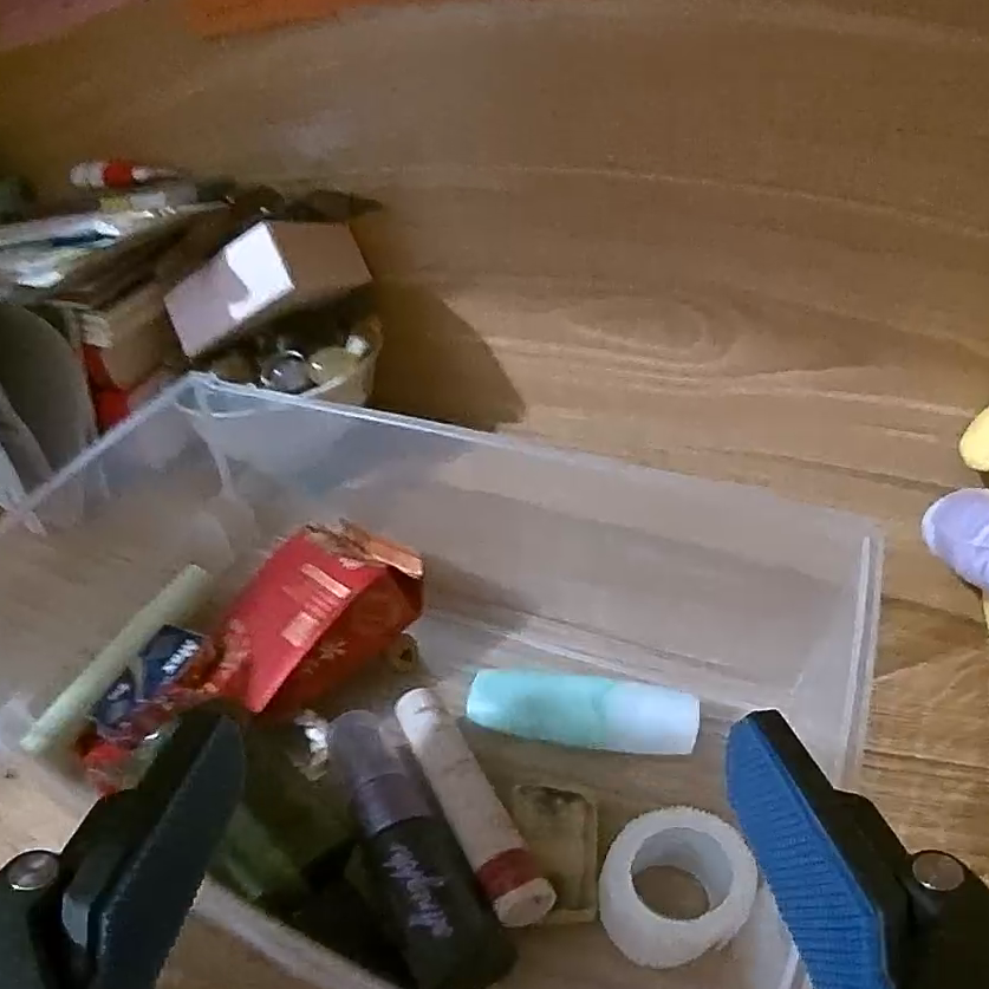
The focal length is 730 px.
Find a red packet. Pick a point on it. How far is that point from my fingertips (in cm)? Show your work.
Where the fingertips would meet: at (485, 735), depth ≈ 12.9 cm
Red packet: at (331, 599), depth ≈ 23.1 cm
Ahead = object depth - fingertip depth = 23.1 - 12.9 = 10.2 cm
Right of the fingertips ≈ -4.9 cm
Down from the fingertips ≈ -1.6 cm
Total distance = √(ahead² + right² + down²) = √(10.2² + (-4.9)² + (-1.6)²) = 11.4 cm
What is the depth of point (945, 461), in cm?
29.5
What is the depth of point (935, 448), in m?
0.29
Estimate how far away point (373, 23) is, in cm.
26.8
